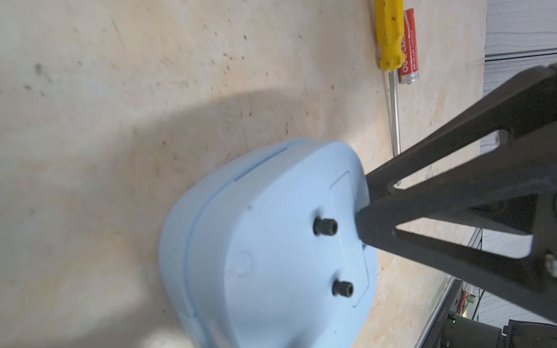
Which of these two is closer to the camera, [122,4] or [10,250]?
[10,250]

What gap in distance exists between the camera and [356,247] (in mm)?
116

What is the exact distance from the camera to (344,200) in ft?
0.355

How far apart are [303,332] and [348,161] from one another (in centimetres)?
6.1

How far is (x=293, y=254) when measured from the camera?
0.279 feet

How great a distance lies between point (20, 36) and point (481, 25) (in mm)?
562

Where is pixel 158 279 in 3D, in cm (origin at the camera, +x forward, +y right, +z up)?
(9.0, -4.2, -3.5)

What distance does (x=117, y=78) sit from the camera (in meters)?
0.083

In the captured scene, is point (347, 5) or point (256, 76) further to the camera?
point (347, 5)

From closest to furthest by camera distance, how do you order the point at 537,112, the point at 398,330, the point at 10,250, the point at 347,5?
the point at 10,250
the point at 537,112
the point at 347,5
the point at 398,330

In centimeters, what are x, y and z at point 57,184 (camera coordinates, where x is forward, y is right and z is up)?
(7.0, -5.9, -0.3)

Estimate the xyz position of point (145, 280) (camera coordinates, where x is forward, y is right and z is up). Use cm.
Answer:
(8.7, -4.5, -3.3)

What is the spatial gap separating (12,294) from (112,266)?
2.3cm

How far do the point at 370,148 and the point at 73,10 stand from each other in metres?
0.181

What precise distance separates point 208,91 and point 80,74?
41 millimetres

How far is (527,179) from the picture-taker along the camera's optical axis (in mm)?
78

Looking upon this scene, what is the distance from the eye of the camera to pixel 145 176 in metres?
0.088

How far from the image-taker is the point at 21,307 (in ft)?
0.207

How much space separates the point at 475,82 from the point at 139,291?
1.765 ft

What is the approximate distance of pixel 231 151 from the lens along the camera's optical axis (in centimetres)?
11.4

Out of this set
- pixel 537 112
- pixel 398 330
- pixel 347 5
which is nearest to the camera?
pixel 537 112

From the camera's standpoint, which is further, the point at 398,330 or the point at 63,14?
the point at 398,330

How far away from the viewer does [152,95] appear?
9.0 cm
